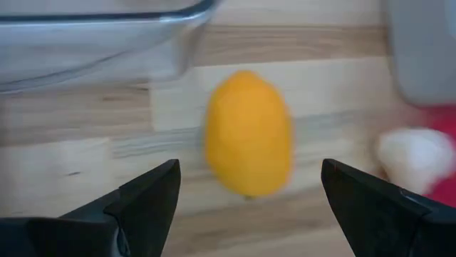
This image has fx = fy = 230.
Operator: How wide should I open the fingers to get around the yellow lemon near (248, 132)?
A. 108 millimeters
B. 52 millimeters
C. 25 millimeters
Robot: B
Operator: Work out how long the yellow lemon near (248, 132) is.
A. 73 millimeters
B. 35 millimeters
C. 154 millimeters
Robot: A
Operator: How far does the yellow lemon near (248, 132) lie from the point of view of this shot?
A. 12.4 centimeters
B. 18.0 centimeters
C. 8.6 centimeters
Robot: A
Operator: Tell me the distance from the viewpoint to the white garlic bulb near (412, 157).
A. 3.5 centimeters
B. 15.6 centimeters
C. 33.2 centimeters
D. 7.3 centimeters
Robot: B
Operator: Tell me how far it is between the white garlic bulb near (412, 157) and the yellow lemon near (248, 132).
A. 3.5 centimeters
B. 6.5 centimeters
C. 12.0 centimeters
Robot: C
